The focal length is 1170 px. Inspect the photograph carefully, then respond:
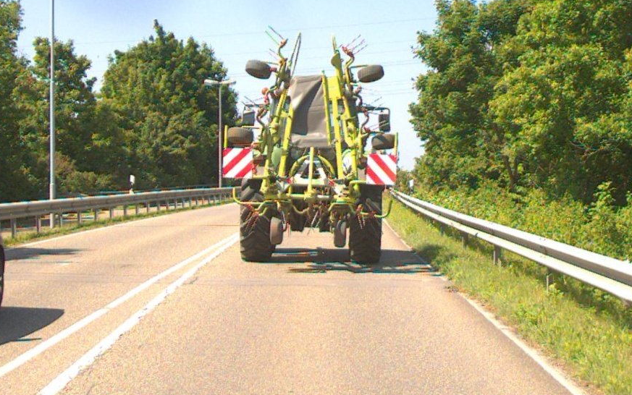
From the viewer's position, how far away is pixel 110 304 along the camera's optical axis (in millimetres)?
12808

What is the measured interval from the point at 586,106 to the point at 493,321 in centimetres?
1779

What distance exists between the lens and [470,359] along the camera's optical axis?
924 centimetres

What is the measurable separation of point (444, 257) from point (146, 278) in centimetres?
518

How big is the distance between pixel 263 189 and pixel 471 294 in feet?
13.2

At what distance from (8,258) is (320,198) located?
5.85 metres

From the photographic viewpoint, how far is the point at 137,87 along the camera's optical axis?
78.1 metres

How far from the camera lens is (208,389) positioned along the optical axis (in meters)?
7.96

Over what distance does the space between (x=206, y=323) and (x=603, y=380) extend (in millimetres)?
4425

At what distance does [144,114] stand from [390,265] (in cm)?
5949

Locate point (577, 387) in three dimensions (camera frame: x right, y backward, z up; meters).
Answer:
(1.80, -8.06, -1.24)

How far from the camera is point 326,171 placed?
1720 centimetres

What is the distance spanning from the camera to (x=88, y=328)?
10.9 m

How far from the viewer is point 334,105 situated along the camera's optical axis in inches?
673

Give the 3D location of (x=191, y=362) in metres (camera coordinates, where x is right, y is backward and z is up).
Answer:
(-0.97, -9.15, -1.22)

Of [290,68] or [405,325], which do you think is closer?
[405,325]

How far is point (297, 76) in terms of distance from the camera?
1648cm

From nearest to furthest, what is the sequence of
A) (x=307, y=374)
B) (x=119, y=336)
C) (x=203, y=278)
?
(x=307, y=374)
(x=119, y=336)
(x=203, y=278)

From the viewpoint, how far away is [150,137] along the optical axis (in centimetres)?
7103

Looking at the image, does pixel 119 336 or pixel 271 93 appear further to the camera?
pixel 271 93

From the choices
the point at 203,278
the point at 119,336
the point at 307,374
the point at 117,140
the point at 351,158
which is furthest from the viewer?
the point at 117,140

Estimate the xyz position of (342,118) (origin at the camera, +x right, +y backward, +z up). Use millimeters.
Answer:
(382, -17190, 1111)

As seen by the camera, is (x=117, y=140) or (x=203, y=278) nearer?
(x=203, y=278)
